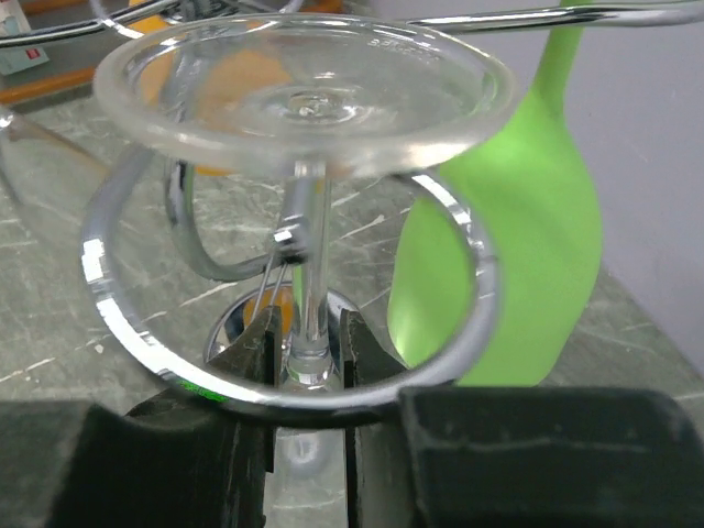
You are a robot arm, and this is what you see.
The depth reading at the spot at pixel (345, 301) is 426 mm.
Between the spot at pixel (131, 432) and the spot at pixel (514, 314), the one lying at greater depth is the spot at pixel (514, 314).
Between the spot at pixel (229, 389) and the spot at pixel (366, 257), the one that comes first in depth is the spot at pixel (229, 389).
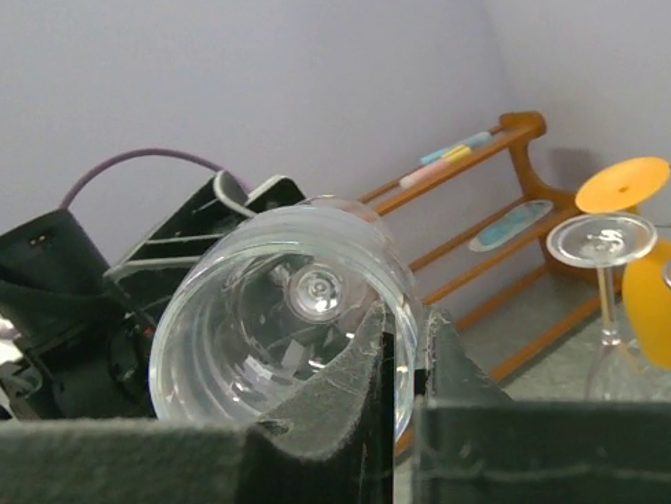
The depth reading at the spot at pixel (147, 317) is 272 mm.
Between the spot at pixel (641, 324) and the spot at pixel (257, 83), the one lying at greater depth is the spot at pixel (257, 83).
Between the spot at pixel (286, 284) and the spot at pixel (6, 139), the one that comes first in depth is the spot at pixel (286, 284).
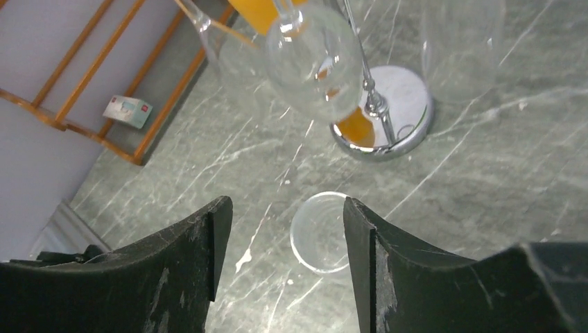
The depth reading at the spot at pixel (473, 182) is 347 mm.
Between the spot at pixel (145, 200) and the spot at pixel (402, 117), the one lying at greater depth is the spot at pixel (145, 200).
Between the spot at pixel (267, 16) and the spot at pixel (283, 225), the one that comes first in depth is the spot at pixel (267, 16).
